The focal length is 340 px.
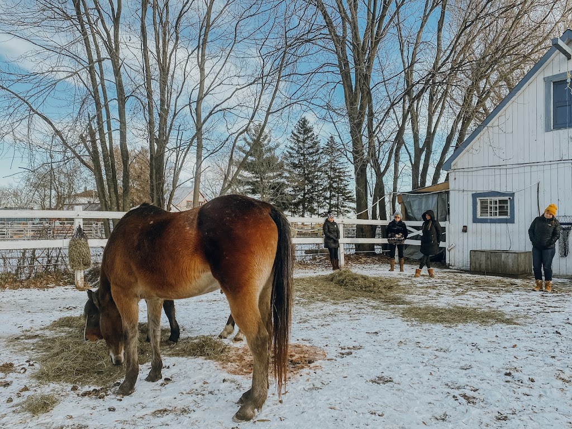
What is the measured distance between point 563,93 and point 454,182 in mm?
3482

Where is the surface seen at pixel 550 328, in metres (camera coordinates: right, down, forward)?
(3.46, 1.49, 4.48)

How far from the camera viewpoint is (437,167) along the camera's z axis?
741 inches

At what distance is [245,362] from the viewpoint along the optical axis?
139 inches

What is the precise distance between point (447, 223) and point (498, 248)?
1.58m

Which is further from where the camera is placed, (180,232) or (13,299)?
(13,299)

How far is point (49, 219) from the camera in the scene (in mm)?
10016

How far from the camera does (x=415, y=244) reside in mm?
11625

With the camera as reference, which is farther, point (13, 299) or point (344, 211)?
point (344, 211)

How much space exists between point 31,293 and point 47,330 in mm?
3052

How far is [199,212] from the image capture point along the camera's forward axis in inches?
116

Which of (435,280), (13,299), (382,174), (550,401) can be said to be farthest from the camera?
(382,174)

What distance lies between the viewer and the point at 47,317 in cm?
530

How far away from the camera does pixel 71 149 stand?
29.8 feet

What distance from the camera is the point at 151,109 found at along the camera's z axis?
1049 centimetres

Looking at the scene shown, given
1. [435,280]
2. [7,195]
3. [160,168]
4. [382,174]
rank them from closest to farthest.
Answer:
[435,280] → [160,168] → [382,174] → [7,195]

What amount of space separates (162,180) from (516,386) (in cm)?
1066

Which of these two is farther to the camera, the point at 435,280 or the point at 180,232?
the point at 435,280

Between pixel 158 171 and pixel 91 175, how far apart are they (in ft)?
18.1

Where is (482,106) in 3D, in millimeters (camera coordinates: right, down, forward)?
(8975, -4901, 15609)

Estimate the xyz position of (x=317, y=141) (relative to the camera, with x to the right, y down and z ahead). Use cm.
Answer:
(302, -715, 3331)

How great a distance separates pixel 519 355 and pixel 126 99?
1119 cm

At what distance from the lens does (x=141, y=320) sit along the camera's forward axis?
5.06 metres
